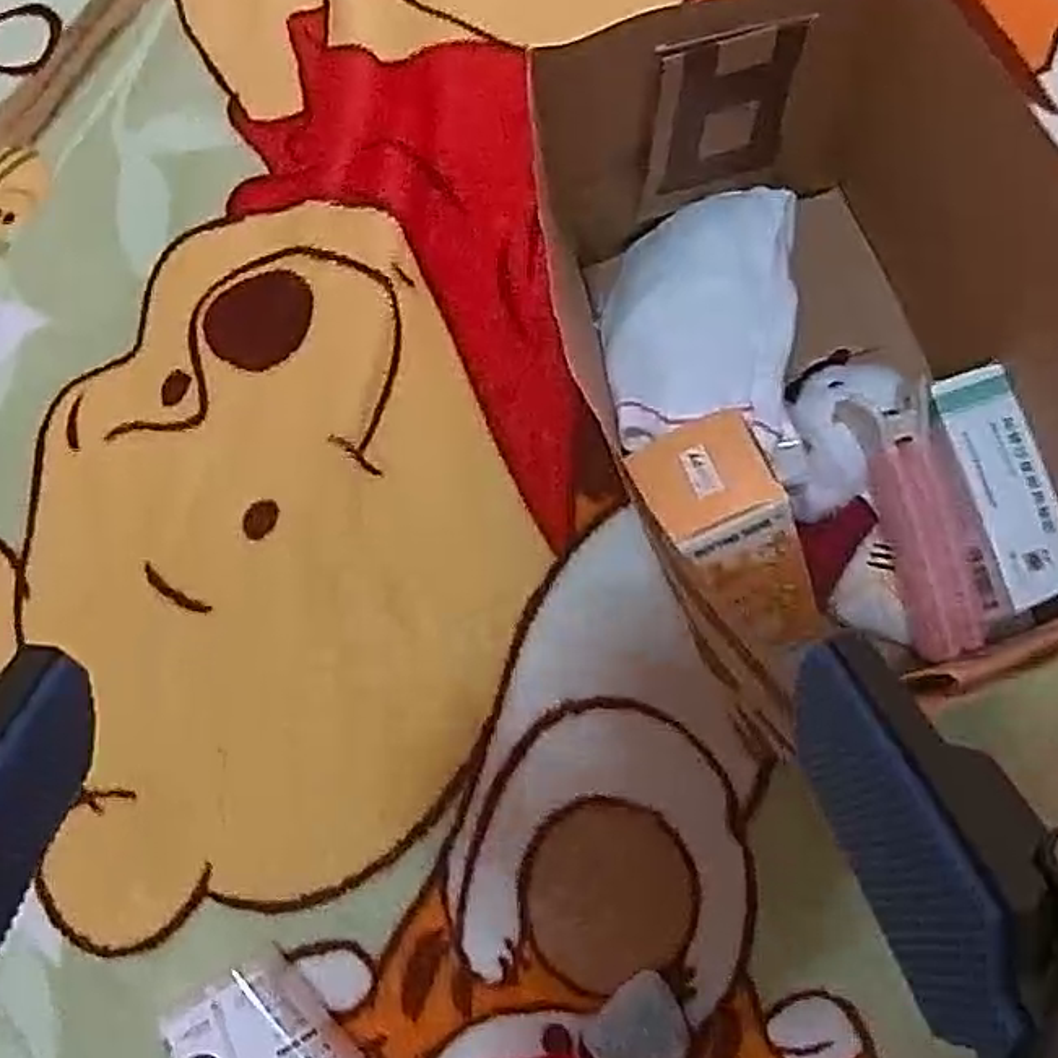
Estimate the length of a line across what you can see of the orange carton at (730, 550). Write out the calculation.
True span ≈ 4.0 cm
Edge pixels: (686, 577), (792, 513)
Apparent span = √((792 − 686)² + (577 − 513)²) = 124 px
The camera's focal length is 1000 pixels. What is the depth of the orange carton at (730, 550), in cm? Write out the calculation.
Distance from the camera = focal length × true span / apparent span = 1000 × 4.0 / 124 = 32.3 cm
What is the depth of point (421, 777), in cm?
37.8
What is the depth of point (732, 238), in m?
0.374
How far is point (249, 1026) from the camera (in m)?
0.324
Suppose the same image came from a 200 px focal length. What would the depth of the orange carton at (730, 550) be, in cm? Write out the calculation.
Distance from the camera = focal length × true span / apparent span = 200 × 4.0 / 124 = 6.5 cm
